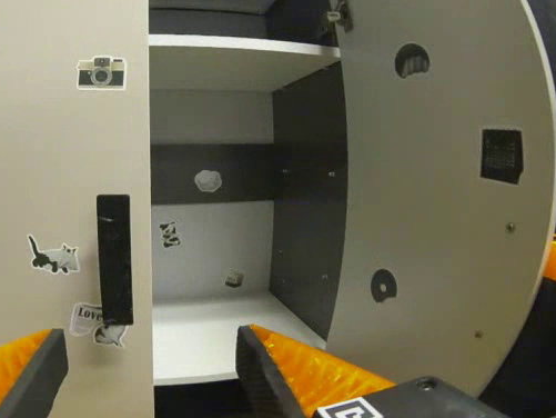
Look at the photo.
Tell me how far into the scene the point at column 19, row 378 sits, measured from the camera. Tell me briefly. The point at column 19, row 378 has a depth from the camera of 8 cm.
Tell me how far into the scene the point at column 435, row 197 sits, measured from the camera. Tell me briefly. The point at column 435, row 197 has a depth from the camera of 32 cm.
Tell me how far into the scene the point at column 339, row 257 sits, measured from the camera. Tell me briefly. The point at column 339, row 257 has a depth from the camera of 50 cm.
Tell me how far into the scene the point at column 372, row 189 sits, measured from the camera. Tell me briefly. The point at column 372, row 189 has a depth from the camera of 41 cm.
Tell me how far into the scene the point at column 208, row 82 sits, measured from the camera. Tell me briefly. The point at column 208, row 82 has a depth from the camera of 57 cm.
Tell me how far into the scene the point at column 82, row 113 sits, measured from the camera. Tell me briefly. The point at column 82, row 113 has a depth from the camera of 29 cm.
